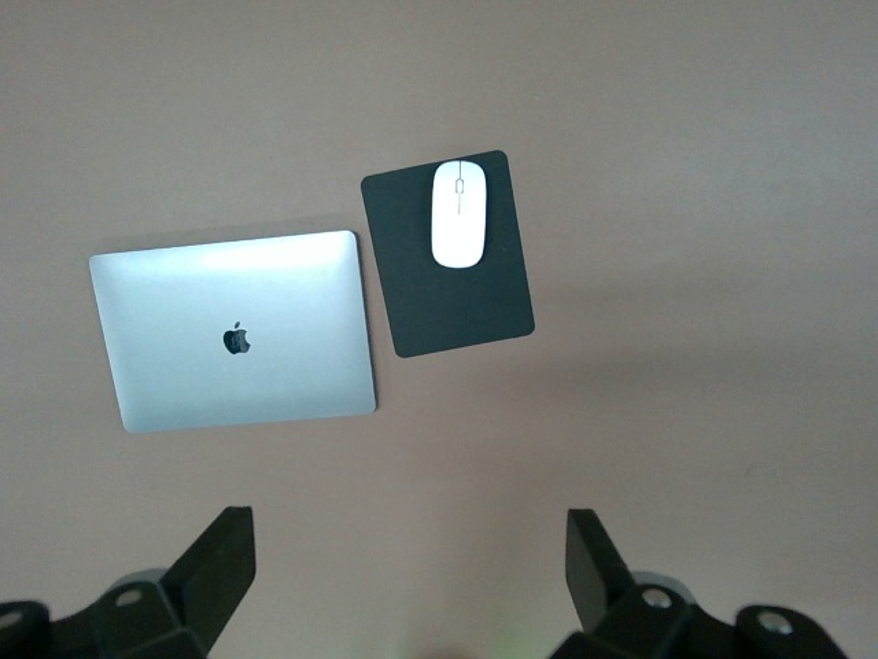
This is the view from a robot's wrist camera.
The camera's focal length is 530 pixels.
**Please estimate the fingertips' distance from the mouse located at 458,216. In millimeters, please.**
approx. 449 mm

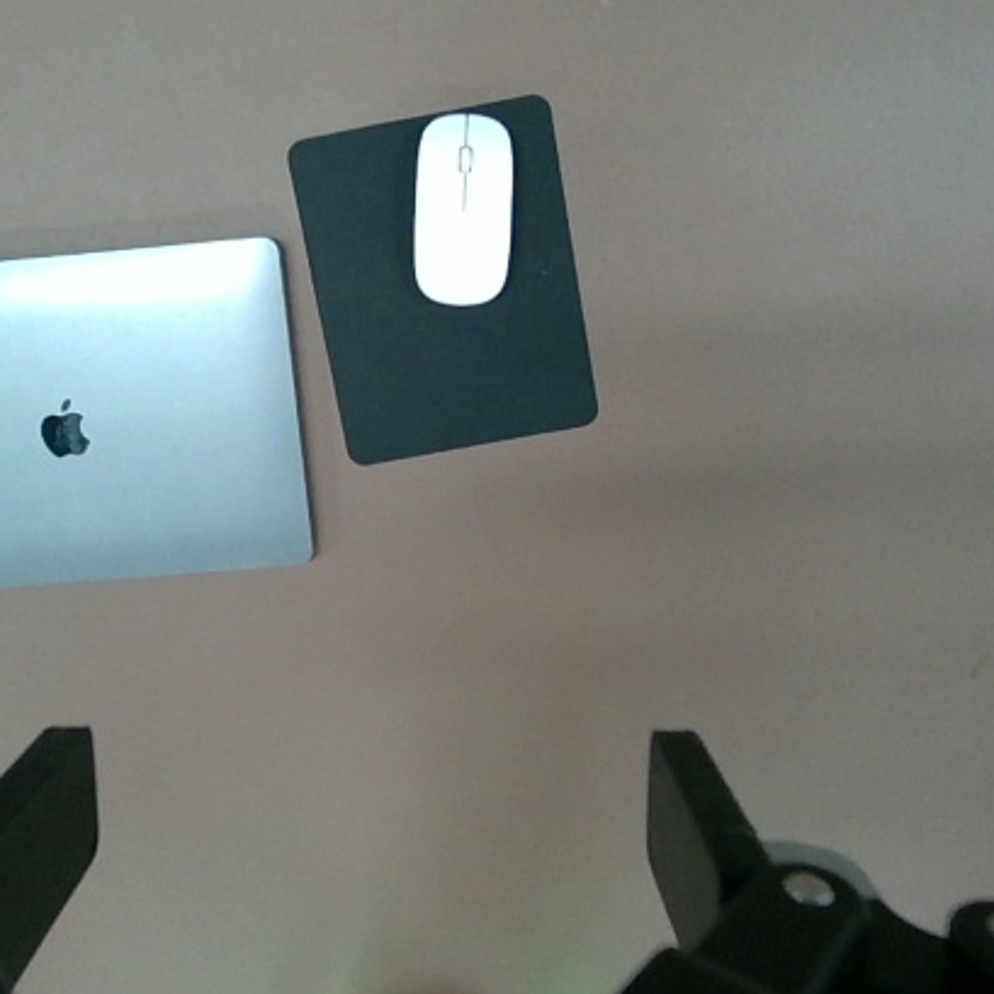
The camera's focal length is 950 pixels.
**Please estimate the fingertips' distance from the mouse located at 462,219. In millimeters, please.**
approx. 442 mm

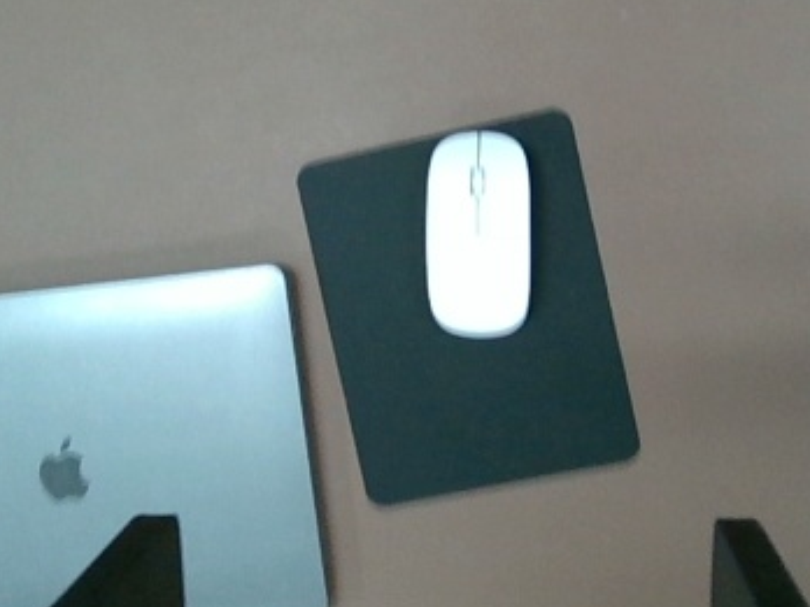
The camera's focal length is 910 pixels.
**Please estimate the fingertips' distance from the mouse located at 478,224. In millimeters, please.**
approx. 340 mm

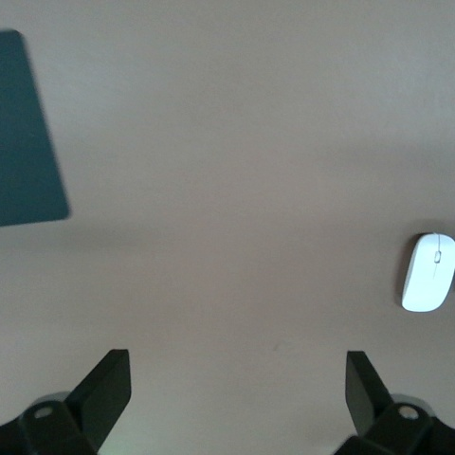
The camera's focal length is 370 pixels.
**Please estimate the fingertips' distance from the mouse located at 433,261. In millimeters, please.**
approx. 381 mm

